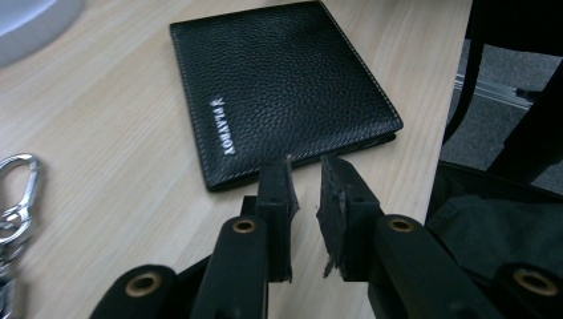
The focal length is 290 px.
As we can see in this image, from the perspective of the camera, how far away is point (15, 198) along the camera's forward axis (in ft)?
0.426

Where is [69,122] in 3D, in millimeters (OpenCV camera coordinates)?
(-114, -20, 154)

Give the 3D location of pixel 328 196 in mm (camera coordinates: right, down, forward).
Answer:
(15, 11, 91)

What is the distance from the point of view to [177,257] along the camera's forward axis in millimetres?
119

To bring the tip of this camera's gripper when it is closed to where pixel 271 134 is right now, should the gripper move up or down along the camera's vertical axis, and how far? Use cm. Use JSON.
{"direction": "up", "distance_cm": 2.0}

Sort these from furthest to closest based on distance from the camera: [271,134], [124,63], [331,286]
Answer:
[124,63]
[271,134]
[331,286]

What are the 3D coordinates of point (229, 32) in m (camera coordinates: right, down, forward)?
(-0.033, -0.080, 0.181)

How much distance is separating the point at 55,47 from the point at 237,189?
160 mm

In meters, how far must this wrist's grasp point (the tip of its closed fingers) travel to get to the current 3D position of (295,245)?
0.032

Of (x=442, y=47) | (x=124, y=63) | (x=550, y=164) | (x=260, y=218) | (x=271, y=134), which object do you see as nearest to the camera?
(x=260, y=218)

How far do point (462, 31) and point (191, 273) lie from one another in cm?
24.7

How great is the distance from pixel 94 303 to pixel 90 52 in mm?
155

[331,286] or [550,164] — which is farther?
[550,164]

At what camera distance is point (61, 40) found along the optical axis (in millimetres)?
189

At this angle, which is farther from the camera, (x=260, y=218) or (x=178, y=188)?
(x=178, y=188)

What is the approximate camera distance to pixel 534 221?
0.721ft

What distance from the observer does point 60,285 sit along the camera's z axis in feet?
0.367

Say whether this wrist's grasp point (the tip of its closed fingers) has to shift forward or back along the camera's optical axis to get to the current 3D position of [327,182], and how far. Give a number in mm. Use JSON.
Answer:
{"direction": "back", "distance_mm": 20}

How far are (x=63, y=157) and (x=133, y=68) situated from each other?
6.8 centimetres

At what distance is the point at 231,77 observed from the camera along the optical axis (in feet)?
0.526

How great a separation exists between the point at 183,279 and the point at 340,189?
45 millimetres

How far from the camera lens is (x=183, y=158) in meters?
0.145

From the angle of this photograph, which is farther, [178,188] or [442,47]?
[442,47]

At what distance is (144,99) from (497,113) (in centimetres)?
113.2

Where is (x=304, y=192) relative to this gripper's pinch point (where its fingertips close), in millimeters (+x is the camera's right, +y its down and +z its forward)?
(1, 8, 24)

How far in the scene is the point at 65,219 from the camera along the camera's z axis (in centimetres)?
12.6

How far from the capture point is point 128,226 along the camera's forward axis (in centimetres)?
12.5
